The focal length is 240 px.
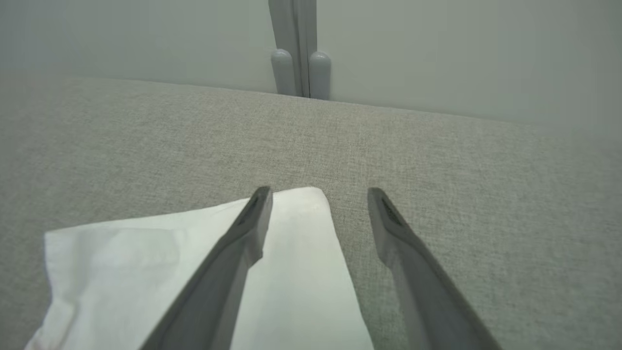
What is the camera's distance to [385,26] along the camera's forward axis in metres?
0.364

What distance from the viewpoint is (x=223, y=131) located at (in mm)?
196

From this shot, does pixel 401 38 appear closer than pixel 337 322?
No

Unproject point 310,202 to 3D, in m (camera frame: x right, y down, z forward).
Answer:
(0.000, 0.018, 0.150)

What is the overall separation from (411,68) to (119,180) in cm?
43.1

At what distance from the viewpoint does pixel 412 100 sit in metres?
0.454

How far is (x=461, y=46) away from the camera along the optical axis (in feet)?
1.188

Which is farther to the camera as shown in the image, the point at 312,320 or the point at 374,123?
the point at 374,123

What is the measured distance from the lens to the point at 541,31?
31.6cm

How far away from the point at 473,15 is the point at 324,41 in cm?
21.8

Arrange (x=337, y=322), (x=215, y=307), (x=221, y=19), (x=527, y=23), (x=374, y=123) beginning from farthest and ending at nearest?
(x=221, y=19) → (x=527, y=23) → (x=374, y=123) → (x=337, y=322) → (x=215, y=307)

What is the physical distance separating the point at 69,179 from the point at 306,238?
18.7 centimetres

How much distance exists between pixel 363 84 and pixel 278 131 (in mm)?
315

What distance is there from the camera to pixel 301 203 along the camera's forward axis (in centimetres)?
15.0

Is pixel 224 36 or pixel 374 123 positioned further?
pixel 224 36

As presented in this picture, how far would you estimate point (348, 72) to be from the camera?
1.433ft

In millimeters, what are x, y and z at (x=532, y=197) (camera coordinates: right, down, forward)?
(141, 15, 147)

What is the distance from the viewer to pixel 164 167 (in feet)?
0.577

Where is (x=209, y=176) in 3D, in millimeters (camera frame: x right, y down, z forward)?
(-71, 2, 168)

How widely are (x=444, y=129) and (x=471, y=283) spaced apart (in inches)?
4.66

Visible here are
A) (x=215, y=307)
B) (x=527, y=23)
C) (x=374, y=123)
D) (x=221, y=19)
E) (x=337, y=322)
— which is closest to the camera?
(x=215, y=307)

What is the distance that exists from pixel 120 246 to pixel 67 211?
0.192 ft

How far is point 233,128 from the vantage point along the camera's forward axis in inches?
7.80
